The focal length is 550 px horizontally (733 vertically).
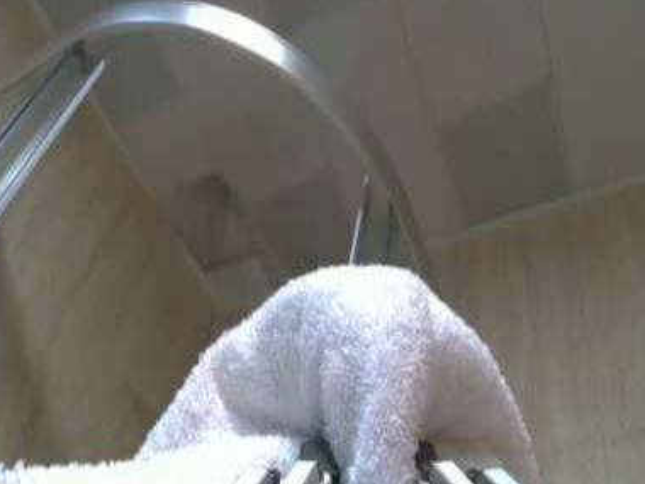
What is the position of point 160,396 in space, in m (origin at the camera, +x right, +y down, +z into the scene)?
(-0.474, 0.340, 1.610)

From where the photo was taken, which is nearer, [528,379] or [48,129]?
[48,129]

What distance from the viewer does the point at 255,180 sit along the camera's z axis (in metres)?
1.630

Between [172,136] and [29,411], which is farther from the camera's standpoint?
[172,136]

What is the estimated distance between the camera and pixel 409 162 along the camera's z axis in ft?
5.022

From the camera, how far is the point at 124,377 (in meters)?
1.521

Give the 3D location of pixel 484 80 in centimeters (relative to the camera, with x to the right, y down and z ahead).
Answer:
(40.8, -30.3, 138.4)

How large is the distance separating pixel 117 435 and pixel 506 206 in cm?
116.9

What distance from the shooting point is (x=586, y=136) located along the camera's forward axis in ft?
4.648

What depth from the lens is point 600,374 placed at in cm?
119.2

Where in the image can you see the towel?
(350, 371)

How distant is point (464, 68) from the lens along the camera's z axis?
4.528ft

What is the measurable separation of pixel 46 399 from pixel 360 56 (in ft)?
3.232

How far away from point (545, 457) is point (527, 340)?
256 millimetres

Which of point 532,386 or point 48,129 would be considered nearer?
point 48,129

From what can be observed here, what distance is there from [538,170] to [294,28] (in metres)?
0.712

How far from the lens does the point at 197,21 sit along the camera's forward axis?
1035 mm

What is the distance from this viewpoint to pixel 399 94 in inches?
56.81
